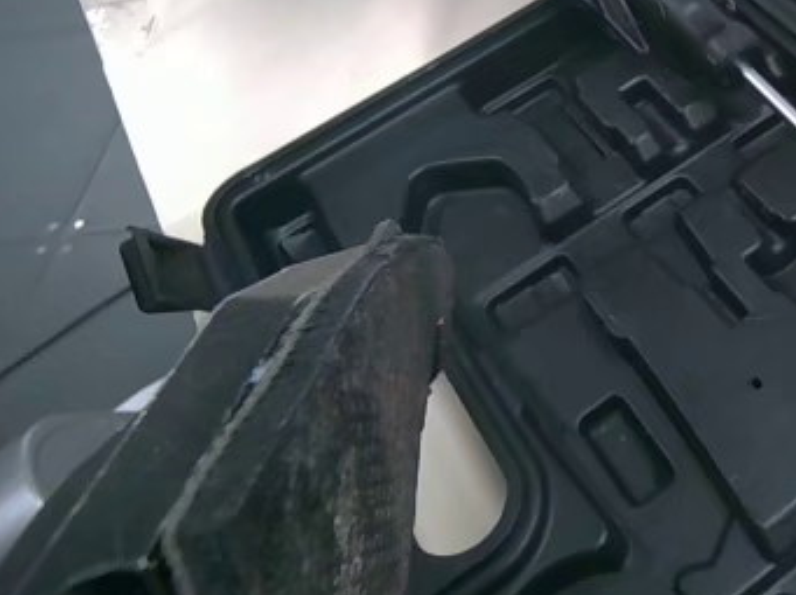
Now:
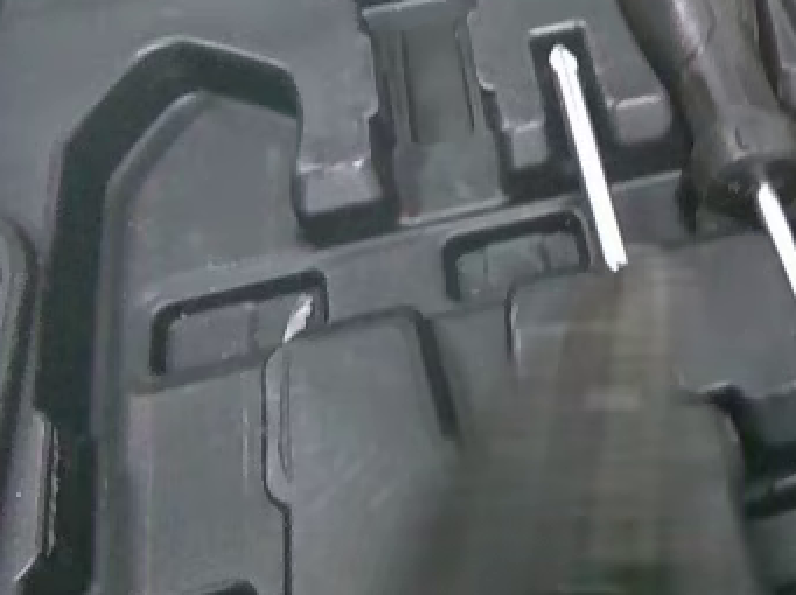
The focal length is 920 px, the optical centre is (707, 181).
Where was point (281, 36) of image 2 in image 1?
[479, 144]
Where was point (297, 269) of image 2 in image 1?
[549, 258]
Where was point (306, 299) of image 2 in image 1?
[558, 274]
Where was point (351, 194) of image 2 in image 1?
[567, 205]
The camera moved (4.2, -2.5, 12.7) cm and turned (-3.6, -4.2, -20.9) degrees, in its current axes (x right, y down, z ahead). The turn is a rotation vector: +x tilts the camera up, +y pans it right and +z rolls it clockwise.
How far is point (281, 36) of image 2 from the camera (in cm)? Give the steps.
Match in image 1: (479, 144)
Lens distortion: small
With the camera's turn undone = (479, 144) rotated by (3.6, 4.2, 20.9) degrees = (585, 22)
Parallax in x = 585 − 281 = 304 px
Pixels from centre = 585 − 707 = -122 px
Depth = (focal length × move right − pixels from centre × move ahead) / parallax = (920 × 4.2 − (-122) × 12.7) / 304 = (3864 − (-1549.4)) / 304 = 5413.4 / 304 = 17.8 cm
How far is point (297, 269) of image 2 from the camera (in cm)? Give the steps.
Match in image 1: (549, 258)
Lens distortion: small
With the camera's turn undone = (549, 258) rotated by (3.6, 4.2, 20.9) degrees = (610, 152)
Parallax in x = 610 − 297 = 313 px
Pixels from centre = 610 − 707 = -97 px
Depth = (focal length × move right − pixels from centre × move ahead) / parallax = (920 × 4.2 − (-97) × 12.7) / 313 = (3864 − (-1231.9)) / 313 = 5095.9 / 313 = 16.3 cm
